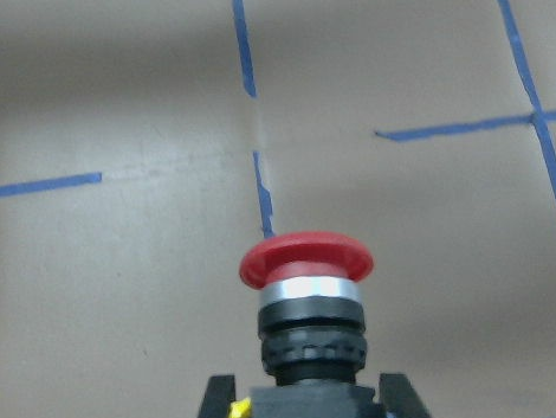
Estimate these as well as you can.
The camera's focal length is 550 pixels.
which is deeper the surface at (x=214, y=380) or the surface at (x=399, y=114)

Of the surface at (x=214, y=380) and the surface at (x=399, y=114), the more remote from the camera is the surface at (x=399, y=114).

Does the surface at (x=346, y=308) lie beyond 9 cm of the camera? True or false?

true

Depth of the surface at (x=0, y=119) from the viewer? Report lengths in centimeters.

Measured from the camera, the surface at (x=0, y=119) is 49.4 cm away.

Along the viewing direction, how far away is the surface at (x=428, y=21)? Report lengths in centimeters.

The surface at (x=428, y=21) lies at roughly 50.2 cm from the camera.

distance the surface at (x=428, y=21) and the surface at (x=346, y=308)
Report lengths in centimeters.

The actual distance between the surface at (x=428, y=21) and the surface at (x=346, y=308) is close to 42.4 cm.

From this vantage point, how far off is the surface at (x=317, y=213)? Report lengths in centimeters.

The z-distance from the camera to the surface at (x=317, y=213) is 45.6 cm.

